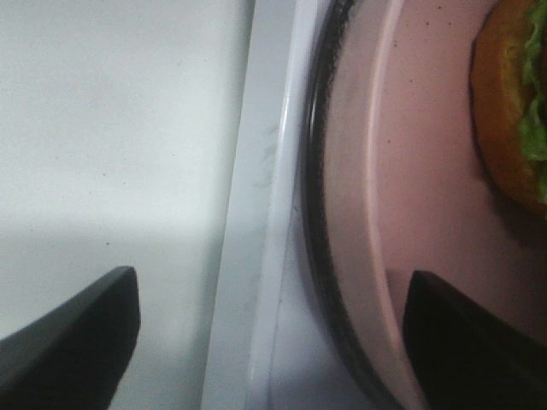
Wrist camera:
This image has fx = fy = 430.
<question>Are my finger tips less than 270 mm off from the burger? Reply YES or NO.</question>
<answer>YES</answer>
